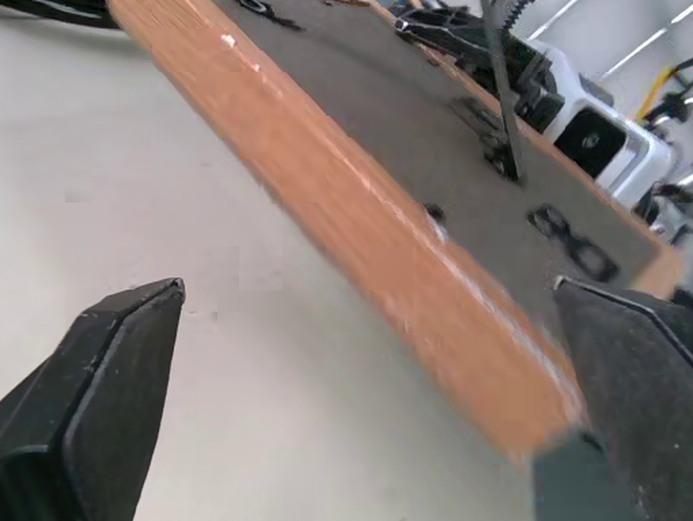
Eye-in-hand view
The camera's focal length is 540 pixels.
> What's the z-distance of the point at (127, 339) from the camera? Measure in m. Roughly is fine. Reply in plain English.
The point at (127, 339) lies at roughly 0.07 m from the camera.
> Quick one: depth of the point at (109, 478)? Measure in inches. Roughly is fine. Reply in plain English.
The point at (109, 478) sits 3 in from the camera.
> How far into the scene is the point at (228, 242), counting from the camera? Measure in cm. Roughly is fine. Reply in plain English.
In this image, the depth of the point at (228, 242) is roughly 27 cm.
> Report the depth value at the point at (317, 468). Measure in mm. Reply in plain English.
The camera sees the point at (317, 468) at a depth of 228 mm.
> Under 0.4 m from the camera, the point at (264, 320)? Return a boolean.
True
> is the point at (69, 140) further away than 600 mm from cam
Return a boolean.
False
